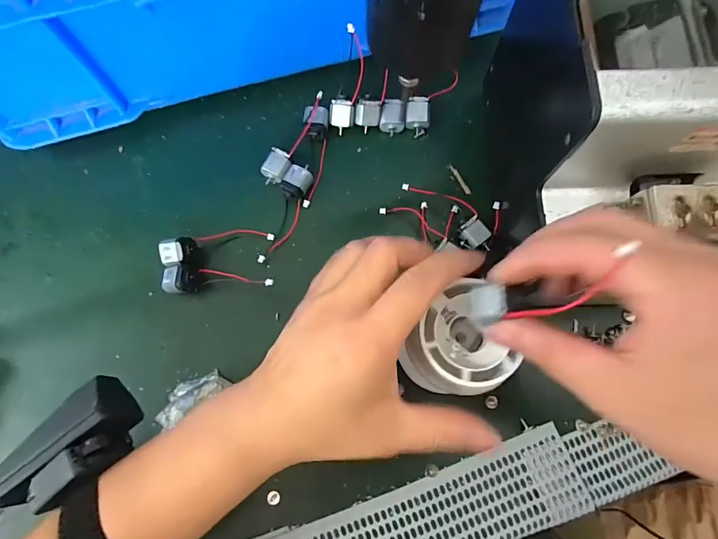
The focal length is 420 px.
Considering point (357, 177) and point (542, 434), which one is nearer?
point (542, 434)

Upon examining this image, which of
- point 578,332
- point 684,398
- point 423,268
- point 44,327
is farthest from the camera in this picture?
point 44,327

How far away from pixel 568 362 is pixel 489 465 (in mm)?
147

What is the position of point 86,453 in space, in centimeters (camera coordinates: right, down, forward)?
(-13.2, 8.9, 20.3)

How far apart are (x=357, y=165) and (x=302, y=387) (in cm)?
19.7

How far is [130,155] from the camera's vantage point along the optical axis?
333 millimetres

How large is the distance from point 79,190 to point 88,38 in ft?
0.376

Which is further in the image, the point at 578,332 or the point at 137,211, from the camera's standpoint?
the point at 137,211

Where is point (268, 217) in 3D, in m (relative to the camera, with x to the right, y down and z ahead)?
(-0.070, -0.040, 0.321)

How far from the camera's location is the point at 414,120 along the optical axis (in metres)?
0.326

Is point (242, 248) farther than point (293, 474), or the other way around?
point (242, 248)

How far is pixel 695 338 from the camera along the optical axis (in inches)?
5.08

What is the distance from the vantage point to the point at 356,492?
0.269 m

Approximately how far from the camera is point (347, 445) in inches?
7.55

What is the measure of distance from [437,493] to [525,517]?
5.5 centimetres

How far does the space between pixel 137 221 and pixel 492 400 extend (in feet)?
0.954

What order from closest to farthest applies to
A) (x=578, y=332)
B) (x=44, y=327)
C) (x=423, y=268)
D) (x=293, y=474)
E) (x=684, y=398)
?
(x=684, y=398) → (x=578, y=332) → (x=423, y=268) → (x=293, y=474) → (x=44, y=327)

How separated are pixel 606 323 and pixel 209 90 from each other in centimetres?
32.0

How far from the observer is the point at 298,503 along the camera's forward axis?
26.9 cm

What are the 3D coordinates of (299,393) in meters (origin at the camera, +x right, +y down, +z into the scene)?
(-0.027, 0.057, 0.192)

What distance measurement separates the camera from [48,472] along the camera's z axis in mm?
199

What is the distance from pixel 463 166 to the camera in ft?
1.077

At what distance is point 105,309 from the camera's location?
1.008 feet
